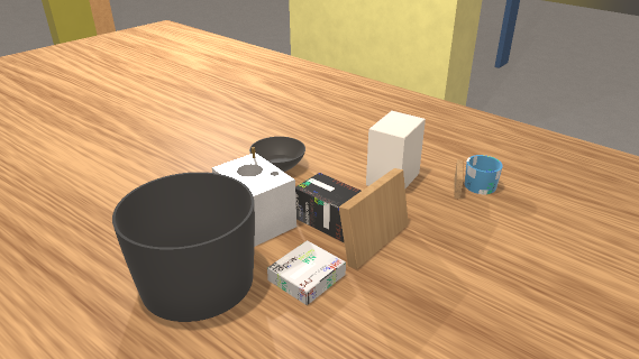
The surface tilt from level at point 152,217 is 86 degrees.
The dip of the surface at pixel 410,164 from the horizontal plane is 90 degrees.
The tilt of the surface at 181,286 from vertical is 5 degrees.
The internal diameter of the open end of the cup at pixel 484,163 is 2 inches.
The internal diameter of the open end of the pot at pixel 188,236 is 5 inches.
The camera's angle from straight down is 59 degrees.
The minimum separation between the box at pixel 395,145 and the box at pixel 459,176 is 2 inches.
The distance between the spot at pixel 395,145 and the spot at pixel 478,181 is 5 inches.
